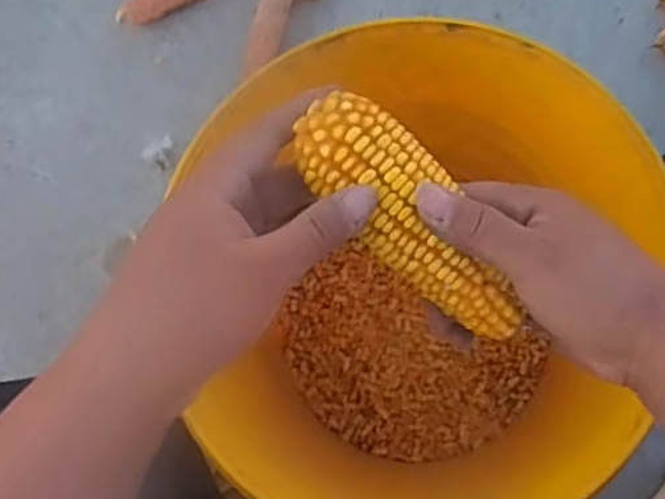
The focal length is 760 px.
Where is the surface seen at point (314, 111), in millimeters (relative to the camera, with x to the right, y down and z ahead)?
(-6, -56, 310)

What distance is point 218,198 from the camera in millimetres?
294

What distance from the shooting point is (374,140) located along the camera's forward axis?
304 millimetres

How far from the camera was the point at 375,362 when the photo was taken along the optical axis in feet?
2.25

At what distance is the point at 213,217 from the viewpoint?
28.9 centimetres

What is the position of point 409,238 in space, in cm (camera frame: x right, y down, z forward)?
(3.2, -0.5, 30.6)

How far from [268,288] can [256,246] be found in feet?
0.05

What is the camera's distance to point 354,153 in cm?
30.2

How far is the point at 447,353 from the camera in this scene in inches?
26.29

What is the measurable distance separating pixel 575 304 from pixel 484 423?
412mm

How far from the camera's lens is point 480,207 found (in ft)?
0.95

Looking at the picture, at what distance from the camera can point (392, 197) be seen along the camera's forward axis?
30.3 centimetres

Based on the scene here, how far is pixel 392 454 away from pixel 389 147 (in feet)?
1.43

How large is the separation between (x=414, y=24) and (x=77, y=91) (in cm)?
48.4

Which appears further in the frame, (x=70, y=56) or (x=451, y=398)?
(x=70, y=56)

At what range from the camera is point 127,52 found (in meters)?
0.82

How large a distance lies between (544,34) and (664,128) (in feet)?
0.53

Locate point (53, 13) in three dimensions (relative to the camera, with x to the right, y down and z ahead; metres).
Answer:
(-0.285, -0.245, 0.831)

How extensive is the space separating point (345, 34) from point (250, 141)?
0.17 metres
